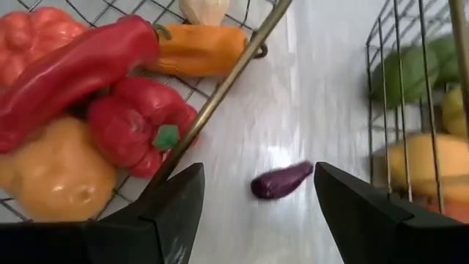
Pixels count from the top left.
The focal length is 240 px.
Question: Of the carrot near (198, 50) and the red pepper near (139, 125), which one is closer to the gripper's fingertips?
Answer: the red pepper

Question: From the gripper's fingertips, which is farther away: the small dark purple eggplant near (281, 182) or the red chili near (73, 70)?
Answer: the red chili

